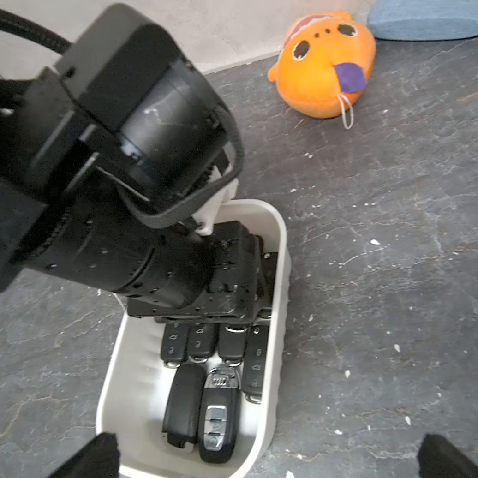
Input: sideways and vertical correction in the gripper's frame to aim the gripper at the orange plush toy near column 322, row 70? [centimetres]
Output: 5.1 centimetres to the right / 11.9 centimetres up.
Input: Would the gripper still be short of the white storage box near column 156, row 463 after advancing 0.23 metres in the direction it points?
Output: No.
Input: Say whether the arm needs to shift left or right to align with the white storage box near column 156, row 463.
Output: Left.
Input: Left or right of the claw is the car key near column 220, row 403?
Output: Left.
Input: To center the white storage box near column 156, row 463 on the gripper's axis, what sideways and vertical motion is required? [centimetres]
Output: 10.5 centimetres to the left / 17.8 centimetres down.
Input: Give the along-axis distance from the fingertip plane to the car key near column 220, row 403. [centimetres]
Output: About 15.0 centimetres.
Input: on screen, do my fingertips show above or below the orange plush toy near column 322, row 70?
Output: Below.
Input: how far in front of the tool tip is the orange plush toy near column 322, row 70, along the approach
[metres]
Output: About 0.336 metres.
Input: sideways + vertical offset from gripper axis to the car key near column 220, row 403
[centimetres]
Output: 5.2 centimetres to the left / 15.2 centimetres down.
